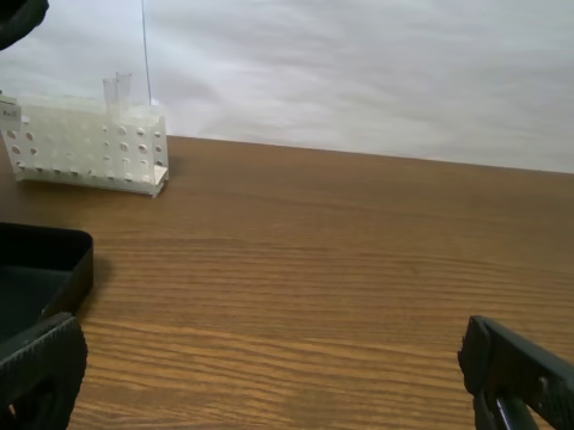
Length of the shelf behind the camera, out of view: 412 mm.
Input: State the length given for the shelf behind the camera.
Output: The shelf's length is given as 412 mm.
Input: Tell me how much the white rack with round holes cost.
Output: The photo can't show what the rack cost, so I can't tell.
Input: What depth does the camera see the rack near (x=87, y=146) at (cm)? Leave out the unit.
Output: 43.3
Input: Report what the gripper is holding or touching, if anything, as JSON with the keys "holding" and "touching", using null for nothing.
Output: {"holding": null, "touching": null}
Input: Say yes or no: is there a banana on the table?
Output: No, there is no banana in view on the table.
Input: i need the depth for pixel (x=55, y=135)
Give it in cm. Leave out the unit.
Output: 42.9
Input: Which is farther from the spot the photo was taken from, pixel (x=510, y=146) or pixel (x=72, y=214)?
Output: pixel (x=510, y=146)
